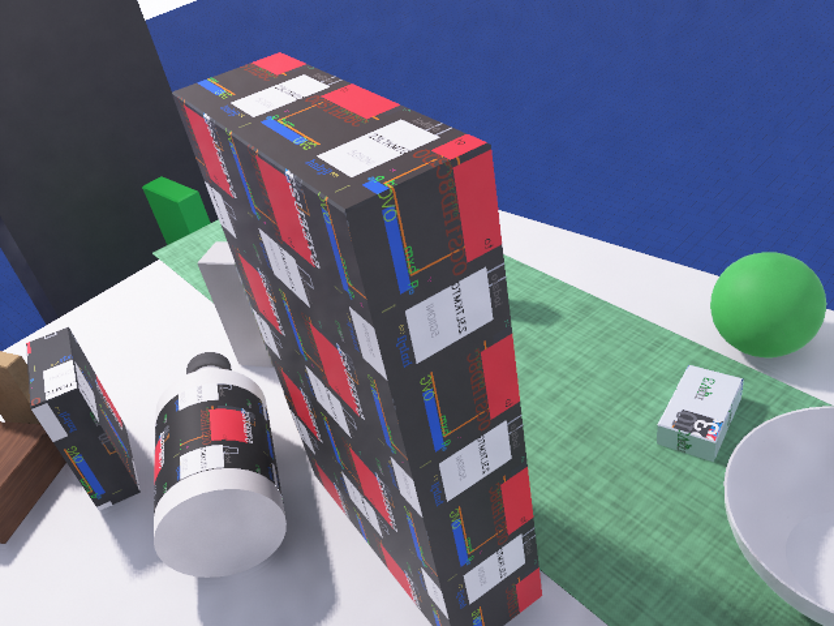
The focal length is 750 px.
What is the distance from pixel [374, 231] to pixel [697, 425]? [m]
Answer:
0.29
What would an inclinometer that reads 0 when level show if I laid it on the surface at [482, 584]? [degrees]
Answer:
90
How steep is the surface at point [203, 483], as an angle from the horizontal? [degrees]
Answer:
4
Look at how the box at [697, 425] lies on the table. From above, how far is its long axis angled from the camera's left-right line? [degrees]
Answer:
57
